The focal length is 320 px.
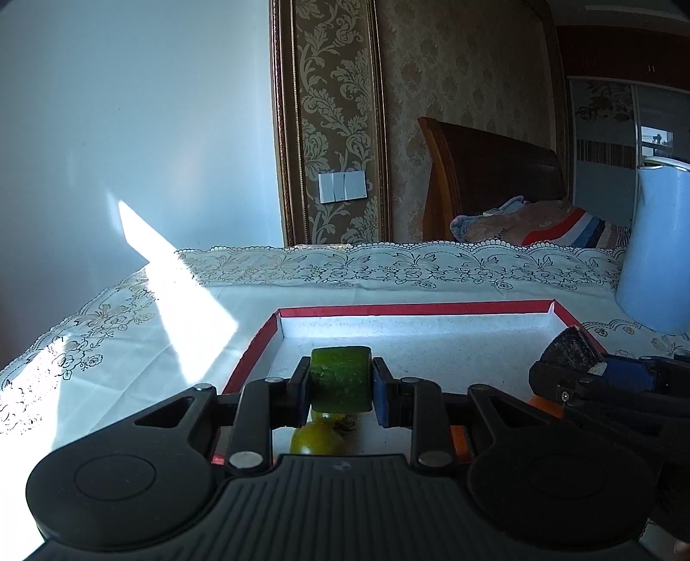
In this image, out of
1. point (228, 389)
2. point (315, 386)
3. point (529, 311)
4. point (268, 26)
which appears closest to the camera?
point (315, 386)

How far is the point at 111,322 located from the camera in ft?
1.288

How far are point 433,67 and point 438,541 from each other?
151.3 centimetres

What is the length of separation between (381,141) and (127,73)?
0.825 meters

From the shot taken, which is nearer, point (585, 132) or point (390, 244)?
point (390, 244)

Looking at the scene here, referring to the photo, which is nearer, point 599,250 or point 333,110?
point 599,250

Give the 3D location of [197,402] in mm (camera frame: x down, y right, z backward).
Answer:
(34, -42, -84)

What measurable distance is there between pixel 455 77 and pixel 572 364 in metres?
1.551

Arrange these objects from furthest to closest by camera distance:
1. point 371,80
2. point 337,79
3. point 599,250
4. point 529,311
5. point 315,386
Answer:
point 371,80 → point 337,79 → point 599,250 → point 529,311 → point 315,386

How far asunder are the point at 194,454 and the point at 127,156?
0.864 m

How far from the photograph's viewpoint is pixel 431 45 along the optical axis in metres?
1.079

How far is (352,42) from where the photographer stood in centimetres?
82.4

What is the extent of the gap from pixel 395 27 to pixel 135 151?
103.7cm

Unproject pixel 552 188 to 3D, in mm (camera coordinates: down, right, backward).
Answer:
(-723, 1543, -1919)

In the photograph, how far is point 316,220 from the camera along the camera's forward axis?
0.941 meters

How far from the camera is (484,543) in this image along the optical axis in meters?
0.036

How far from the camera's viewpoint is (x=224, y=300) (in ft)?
1.455

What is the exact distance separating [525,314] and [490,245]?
313 mm

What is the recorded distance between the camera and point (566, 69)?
7.271 feet

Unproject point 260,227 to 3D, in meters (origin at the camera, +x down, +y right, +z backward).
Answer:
(-0.169, -0.226, -0.878)

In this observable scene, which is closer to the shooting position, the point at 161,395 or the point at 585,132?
the point at 161,395

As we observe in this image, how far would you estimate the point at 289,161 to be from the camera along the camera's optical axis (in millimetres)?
825

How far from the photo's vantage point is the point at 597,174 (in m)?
2.445
